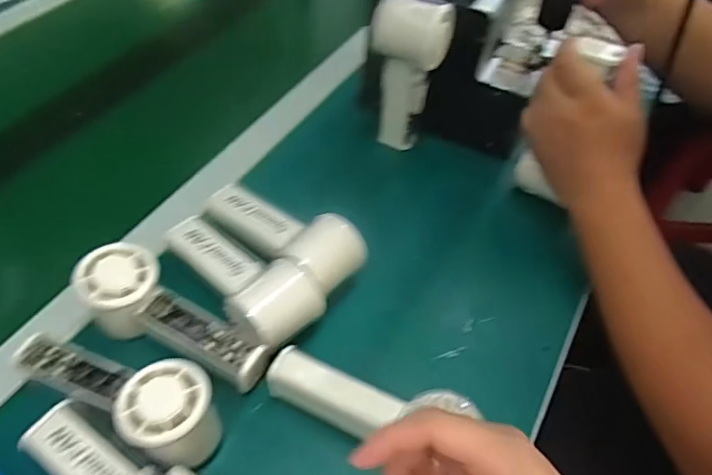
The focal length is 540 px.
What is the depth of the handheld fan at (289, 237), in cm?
47.3
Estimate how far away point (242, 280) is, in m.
0.422
